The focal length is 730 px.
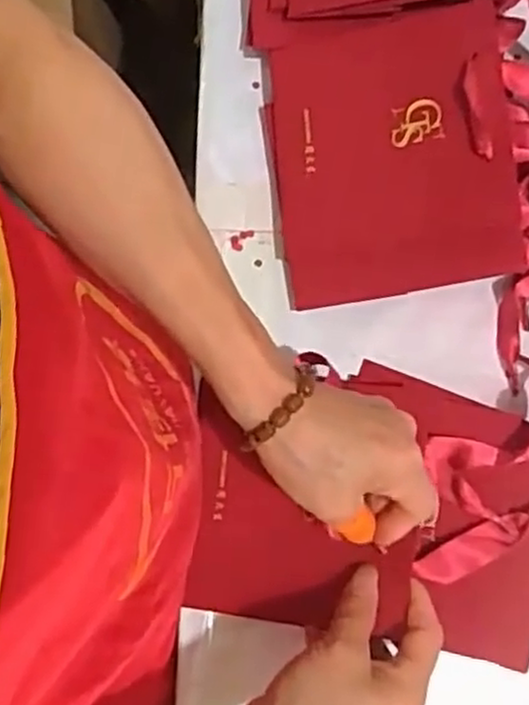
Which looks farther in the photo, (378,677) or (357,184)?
(357,184)

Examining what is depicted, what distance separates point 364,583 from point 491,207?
0.739ft

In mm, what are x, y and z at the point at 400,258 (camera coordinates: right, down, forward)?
(83, -57, 447)

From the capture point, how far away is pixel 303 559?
0.412 m

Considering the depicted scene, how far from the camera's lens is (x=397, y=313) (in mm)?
459

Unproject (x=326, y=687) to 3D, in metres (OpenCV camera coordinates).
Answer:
(0.028, 0.153, 0.331)

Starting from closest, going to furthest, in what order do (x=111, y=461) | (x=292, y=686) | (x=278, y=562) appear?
(x=111, y=461), (x=292, y=686), (x=278, y=562)

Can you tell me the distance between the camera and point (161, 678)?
429 millimetres

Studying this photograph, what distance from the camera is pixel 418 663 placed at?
0.353m

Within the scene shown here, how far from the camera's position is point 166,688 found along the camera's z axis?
43.4cm

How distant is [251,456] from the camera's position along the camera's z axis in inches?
17.29

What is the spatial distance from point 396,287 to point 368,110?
11.1 cm

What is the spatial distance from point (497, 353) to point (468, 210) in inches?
3.61

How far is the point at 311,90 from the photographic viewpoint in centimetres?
47.0

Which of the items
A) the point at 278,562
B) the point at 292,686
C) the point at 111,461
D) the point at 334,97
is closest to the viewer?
the point at 111,461

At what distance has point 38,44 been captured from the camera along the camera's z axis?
0.291 meters

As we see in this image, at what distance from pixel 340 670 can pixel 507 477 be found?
0.147 m

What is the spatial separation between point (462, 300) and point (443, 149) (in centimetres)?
9.3

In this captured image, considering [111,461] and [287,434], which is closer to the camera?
[111,461]

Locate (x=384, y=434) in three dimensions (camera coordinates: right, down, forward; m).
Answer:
(0.057, 0.039, 0.348)

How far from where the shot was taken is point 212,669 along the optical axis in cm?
42.9

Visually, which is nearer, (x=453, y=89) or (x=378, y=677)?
(x=378, y=677)

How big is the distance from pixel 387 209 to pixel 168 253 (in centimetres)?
17.6
